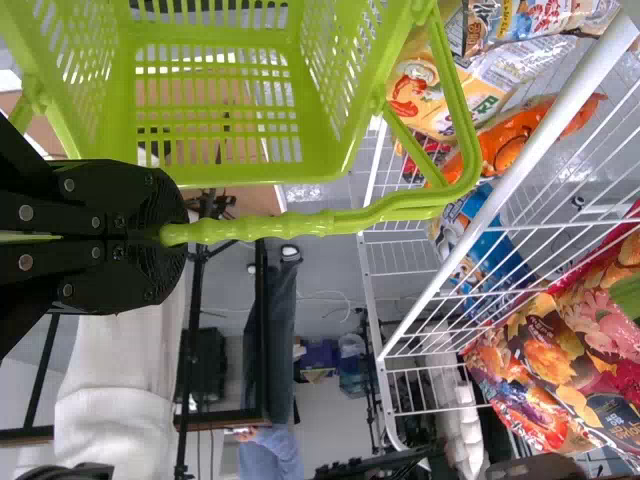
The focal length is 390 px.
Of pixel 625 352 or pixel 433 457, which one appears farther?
pixel 625 352

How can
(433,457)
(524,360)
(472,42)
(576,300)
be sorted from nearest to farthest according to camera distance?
(433,457)
(472,42)
(576,300)
(524,360)

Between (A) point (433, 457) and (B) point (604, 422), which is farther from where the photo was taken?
(B) point (604, 422)

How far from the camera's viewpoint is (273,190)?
1.555 metres

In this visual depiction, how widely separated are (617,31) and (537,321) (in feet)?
1.312

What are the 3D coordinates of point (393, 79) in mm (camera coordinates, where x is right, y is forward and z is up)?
(84, 441, 177)

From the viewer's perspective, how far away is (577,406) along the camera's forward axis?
464mm

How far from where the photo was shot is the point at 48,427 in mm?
1553

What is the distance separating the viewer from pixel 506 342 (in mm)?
567

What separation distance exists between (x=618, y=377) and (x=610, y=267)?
12.4 centimetres

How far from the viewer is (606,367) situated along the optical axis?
400 millimetres

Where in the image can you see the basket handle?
(301, 225)

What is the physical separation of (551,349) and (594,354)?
64 millimetres

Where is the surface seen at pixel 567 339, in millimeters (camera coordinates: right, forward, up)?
(288, 452, -120)

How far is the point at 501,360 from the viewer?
0.592 metres

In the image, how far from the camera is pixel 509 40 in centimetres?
33.0

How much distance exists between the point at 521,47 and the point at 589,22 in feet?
0.223

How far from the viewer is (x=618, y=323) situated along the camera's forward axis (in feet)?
1.195
